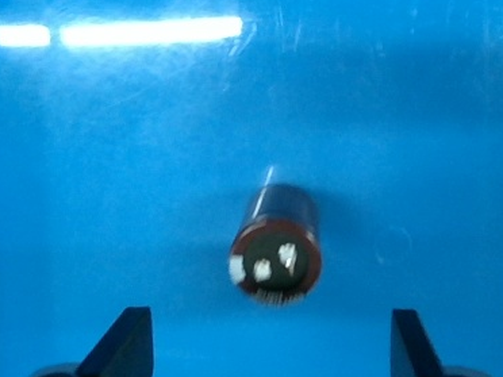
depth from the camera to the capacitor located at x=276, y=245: 0.166 m
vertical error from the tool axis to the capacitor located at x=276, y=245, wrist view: 0.032 m up
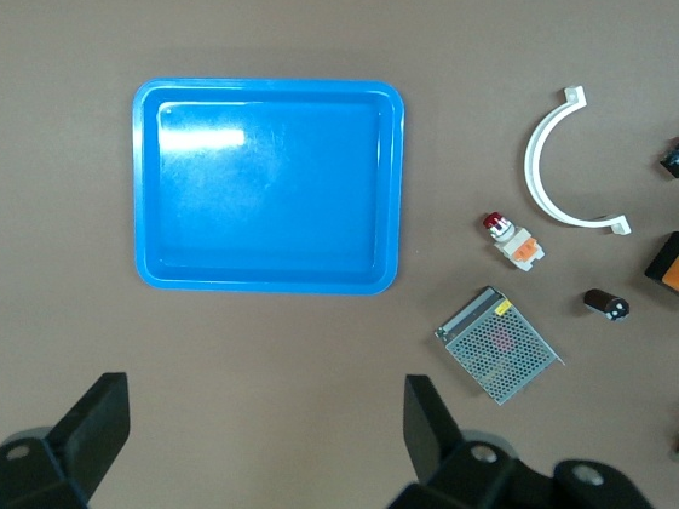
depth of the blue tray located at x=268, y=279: 0.611 m
